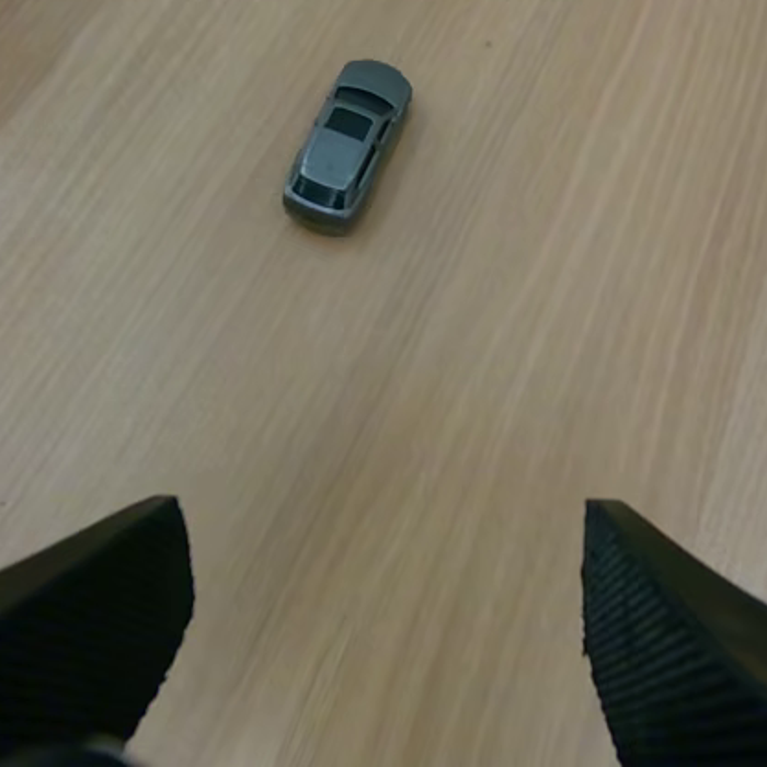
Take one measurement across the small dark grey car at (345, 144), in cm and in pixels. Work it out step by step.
True size ≈ 2.5 cm
Edges: (312, 127), (381, 162)
Size in pixels = √((381 - 312)² + (162 - 127)²) = 77 px
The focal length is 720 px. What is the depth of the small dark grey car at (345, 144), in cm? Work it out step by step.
Distance from the camera = focal length · true size / size in pixels = 720 · 2.5 / 77 = 23.4 cm
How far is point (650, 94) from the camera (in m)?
0.28
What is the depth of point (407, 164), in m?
0.26
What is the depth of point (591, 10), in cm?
29.4
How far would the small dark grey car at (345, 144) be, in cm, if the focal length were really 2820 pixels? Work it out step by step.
Distance from the camera = focal length · true size / size in pixels = 2820 · 2.5 / 77 = 91.6 cm
